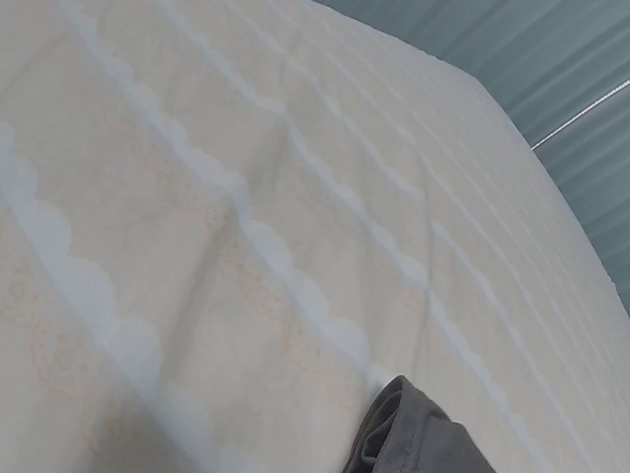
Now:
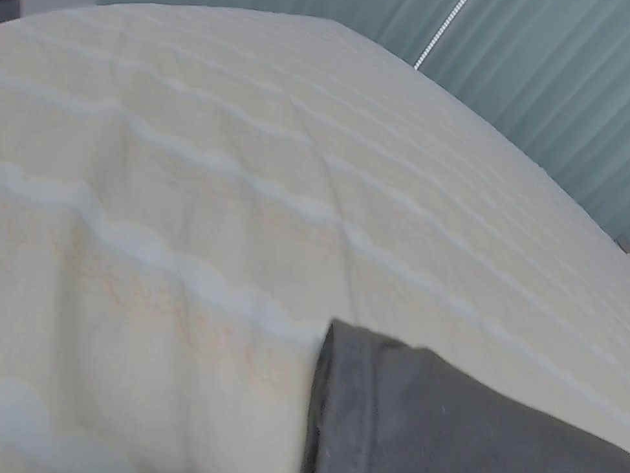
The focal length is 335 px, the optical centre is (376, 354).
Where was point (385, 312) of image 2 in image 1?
[437, 379]
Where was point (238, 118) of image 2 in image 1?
[375, 159]
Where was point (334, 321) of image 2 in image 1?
[400, 376]
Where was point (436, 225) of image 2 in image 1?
[502, 315]
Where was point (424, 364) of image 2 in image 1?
[456, 438]
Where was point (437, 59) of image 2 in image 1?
[556, 146]
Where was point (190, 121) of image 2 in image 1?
[336, 148]
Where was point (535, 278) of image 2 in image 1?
[569, 390]
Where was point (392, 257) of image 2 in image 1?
[458, 334]
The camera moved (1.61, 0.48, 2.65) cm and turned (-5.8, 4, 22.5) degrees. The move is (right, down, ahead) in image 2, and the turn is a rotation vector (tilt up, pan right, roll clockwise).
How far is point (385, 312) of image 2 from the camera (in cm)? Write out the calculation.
Same point in image 1: (437, 379)
Lens distortion: small
Corrected for the turn = (437, 379) rotated by (5.8, -4, -22.5) degrees = (412, 325)
Shift in x = 412 - 385 = 27 px
Pixels from centre = 412 - 376 = 36 px
Depth = (focal length * move right - pixels from centre * move ahead) / shift = (335 * 1.61 - 36 * 2.65) / 27 = (539.35 - 95.4) / 27 = 443.95 / 27 = 16.4 cm
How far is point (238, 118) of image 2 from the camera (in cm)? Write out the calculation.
Same point in image 1: (375, 159)
Lens distortion: too large to triangulate
Depth by eye: about 18.8 cm
